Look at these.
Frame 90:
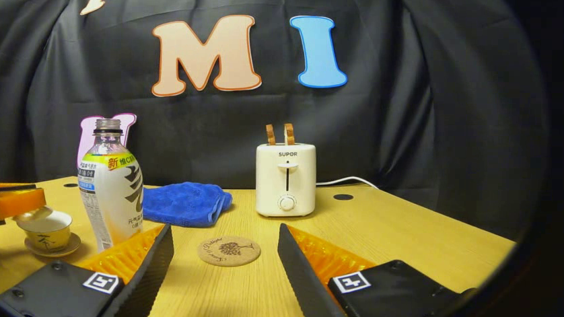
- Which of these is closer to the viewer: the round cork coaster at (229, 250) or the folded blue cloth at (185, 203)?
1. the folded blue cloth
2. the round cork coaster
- 2. the round cork coaster
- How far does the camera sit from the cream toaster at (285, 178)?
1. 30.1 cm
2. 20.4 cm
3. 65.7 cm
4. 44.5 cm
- 4. 44.5 cm
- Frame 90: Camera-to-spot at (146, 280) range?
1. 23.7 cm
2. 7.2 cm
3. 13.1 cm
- 2. 7.2 cm
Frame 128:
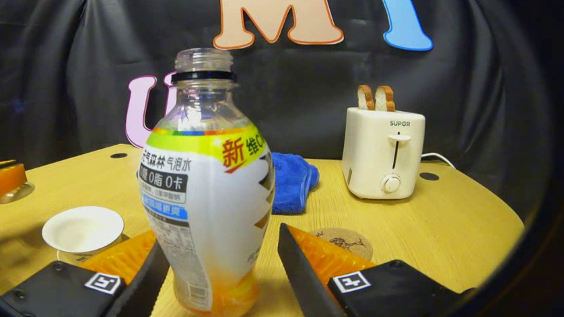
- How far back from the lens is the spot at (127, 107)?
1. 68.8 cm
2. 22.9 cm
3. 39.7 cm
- 1. 68.8 cm
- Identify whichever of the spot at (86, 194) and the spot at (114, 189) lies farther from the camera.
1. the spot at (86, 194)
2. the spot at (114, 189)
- 2. the spot at (114, 189)
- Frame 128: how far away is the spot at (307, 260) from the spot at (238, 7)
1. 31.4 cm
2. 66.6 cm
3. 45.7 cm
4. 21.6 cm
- 2. 66.6 cm
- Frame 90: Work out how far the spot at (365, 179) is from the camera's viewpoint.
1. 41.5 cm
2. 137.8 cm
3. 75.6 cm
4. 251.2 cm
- 3. 75.6 cm
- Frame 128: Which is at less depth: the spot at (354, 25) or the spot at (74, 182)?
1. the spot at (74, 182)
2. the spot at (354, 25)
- 1. the spot at (74, 182)
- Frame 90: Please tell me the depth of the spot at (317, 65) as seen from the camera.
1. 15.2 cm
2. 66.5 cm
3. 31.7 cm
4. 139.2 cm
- 2. 66.5 cm
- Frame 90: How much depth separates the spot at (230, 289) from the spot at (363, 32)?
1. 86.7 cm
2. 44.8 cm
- 2. 44.8 cm
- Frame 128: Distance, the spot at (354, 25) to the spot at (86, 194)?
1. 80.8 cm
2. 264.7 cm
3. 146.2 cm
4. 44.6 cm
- 1. 80.8 cm
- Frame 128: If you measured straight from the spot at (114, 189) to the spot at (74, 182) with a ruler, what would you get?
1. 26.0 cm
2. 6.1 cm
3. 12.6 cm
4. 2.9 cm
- 3. 12.6 cm
